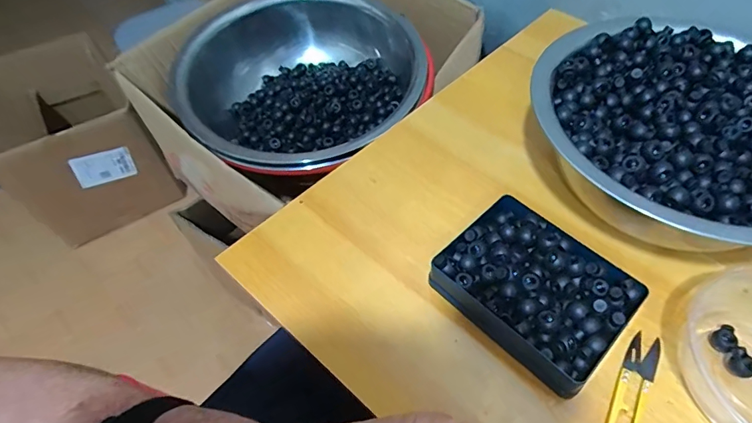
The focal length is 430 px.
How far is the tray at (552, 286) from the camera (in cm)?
35.7
